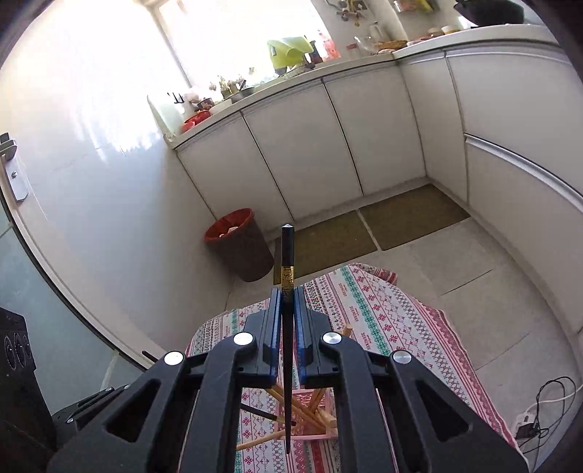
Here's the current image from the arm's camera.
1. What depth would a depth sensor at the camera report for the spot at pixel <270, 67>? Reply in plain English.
I'd say 122 centimetres.
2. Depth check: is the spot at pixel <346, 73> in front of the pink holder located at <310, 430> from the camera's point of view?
no
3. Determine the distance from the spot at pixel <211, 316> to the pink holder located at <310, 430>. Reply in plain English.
I get 76 centimetres.
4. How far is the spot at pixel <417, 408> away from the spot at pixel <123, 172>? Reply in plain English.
About 91 centimetres, straight-line.
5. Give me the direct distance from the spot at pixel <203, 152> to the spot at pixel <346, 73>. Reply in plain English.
The distance is about 78 centimetres.
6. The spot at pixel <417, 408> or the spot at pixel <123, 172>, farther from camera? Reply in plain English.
Probably the spot at pixel <123, 172>.
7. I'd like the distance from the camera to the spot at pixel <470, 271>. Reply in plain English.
Approximately 60 centimetres.
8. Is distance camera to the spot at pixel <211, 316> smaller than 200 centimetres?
yes
